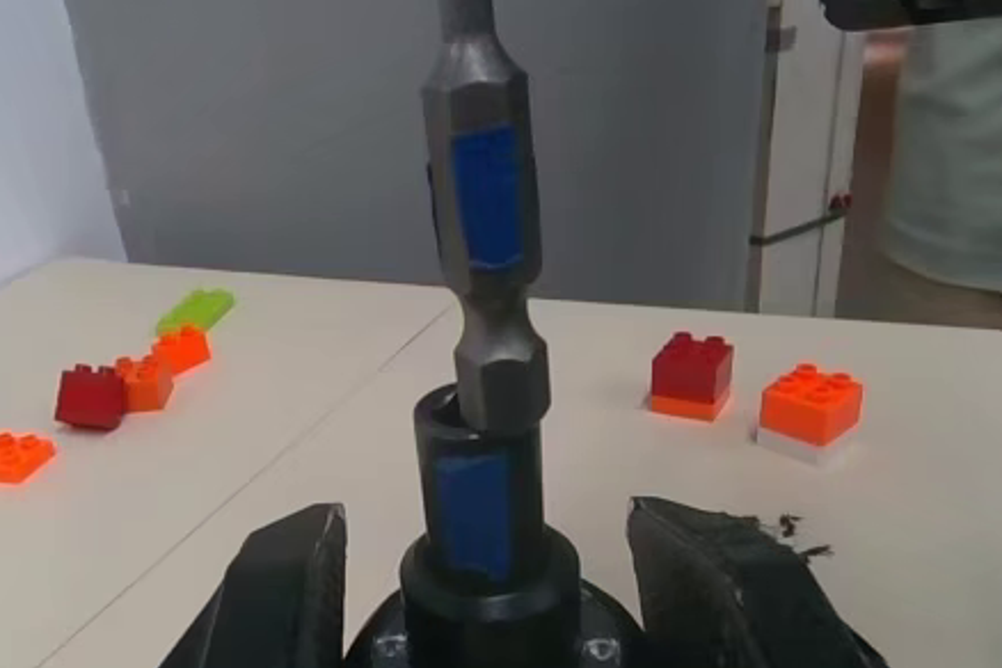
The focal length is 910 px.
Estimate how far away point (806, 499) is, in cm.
35.0
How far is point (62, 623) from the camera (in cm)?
31.9
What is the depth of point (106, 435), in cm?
45.0
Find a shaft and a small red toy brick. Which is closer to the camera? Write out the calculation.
Shaft: pixel (476, 101), depth ≈ 6.7 cm
Small red toy brick: pixel (90, 394), depth ≈ 44.8 cm
Compare the depths: 6.7 < 44.8
Closer: shaft
